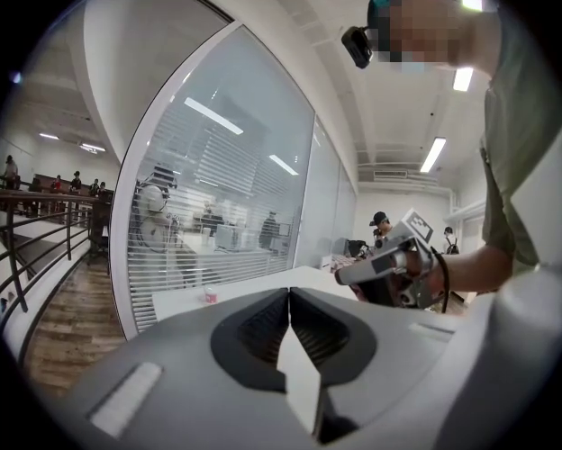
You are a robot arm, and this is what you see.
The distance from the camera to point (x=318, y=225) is 148.7 centimetres.
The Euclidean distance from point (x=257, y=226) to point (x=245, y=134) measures 52.4 centimetres.
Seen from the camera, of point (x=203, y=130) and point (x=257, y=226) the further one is point (x=257, y=226).
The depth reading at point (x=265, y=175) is 80.1 centimetres.
